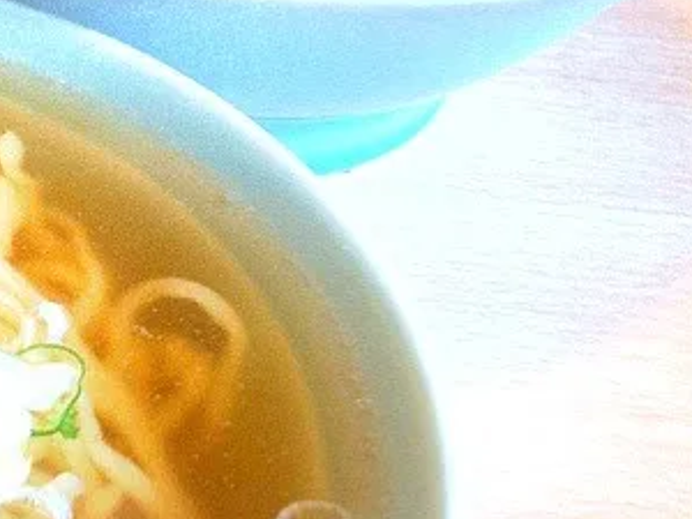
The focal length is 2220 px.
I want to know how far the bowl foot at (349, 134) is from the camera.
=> Approximately 39.4 cm.
